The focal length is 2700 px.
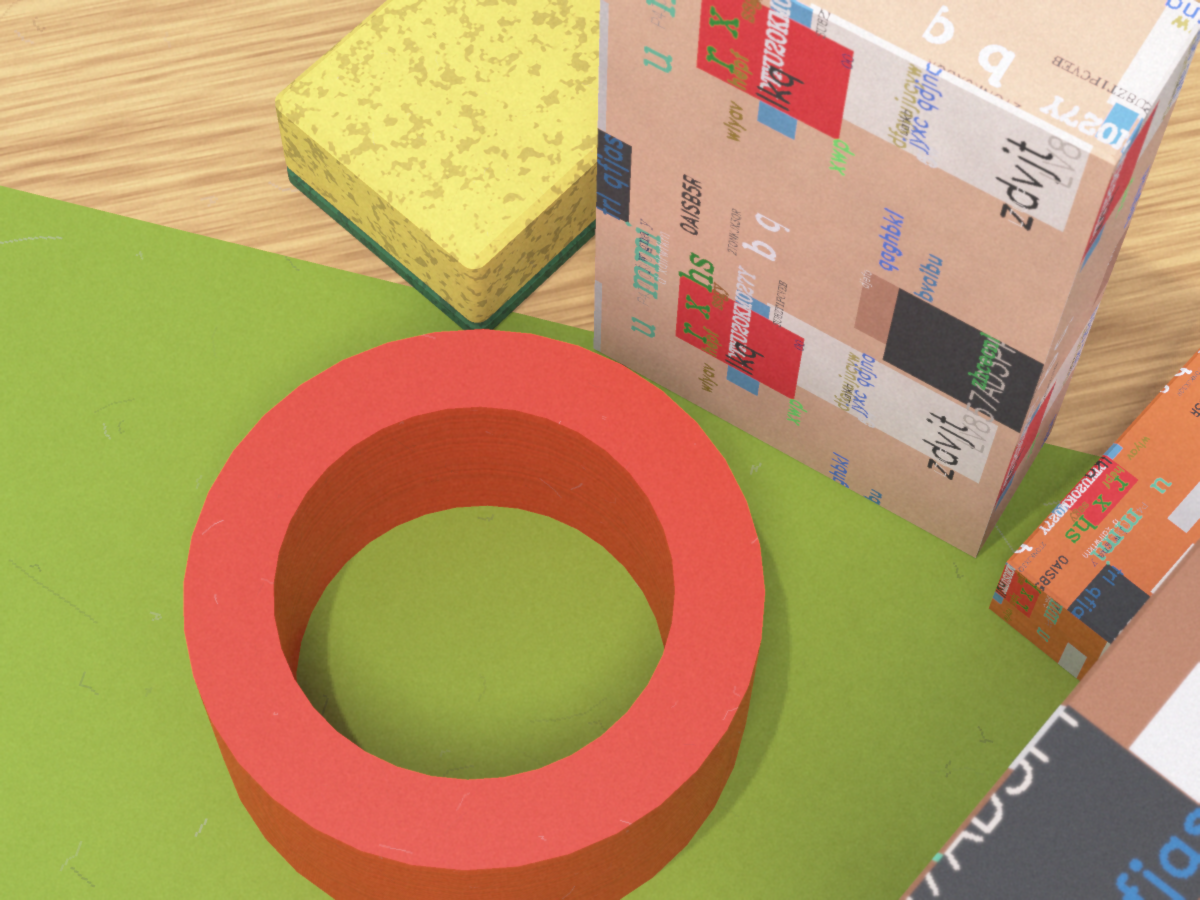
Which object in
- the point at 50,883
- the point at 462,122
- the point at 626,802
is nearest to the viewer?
the point at 626,802

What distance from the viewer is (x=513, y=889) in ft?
1.647

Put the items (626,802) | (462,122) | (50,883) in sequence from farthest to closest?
(462,122) → (50,883) → (626,802)

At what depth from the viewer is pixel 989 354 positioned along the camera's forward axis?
0.492 meters

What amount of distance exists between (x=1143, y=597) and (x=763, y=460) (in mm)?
88

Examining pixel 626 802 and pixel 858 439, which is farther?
pixel 858 439

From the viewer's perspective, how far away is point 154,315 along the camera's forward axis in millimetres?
589

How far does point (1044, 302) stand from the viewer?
467mm

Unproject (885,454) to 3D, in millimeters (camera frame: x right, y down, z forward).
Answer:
(58, 1, 550)

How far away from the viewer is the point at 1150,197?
1.985 ft

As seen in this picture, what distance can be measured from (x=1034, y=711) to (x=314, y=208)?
0.632ft

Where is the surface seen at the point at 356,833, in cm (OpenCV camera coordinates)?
(-4.4, 7.0, 49.1)

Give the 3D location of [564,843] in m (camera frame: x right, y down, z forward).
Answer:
(-0.006, 0.071, 0.490)

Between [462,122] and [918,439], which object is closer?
[918,439]

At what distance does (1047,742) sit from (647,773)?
146mm

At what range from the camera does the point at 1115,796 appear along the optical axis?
358 millimetres

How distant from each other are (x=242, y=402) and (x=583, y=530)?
0.079 m

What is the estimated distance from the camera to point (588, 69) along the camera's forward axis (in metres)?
0.577

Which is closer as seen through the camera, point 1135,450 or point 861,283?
point 861,283

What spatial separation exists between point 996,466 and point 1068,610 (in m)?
0.033

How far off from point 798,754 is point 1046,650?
5.6 cm

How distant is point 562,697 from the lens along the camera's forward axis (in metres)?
0.553

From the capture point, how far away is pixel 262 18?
0.622 meters
